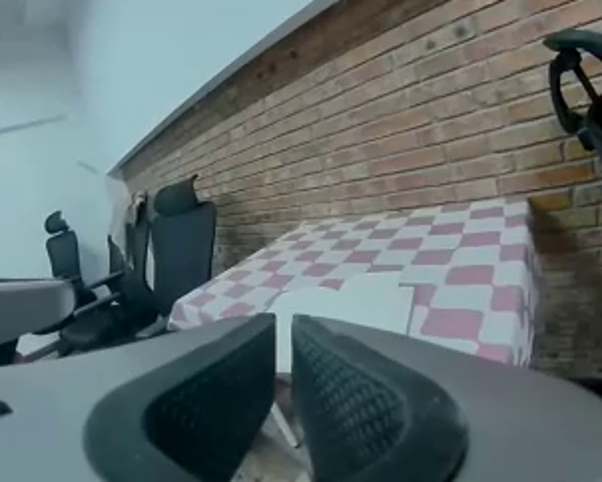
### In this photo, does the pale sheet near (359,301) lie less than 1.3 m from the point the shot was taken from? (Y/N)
Y

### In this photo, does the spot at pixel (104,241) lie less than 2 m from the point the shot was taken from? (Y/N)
N

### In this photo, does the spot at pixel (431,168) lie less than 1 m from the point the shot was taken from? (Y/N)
Y

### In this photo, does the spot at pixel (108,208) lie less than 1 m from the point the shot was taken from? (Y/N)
N

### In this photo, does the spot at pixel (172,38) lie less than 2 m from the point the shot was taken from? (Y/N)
Y

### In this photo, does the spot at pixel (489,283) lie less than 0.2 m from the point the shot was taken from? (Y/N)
N

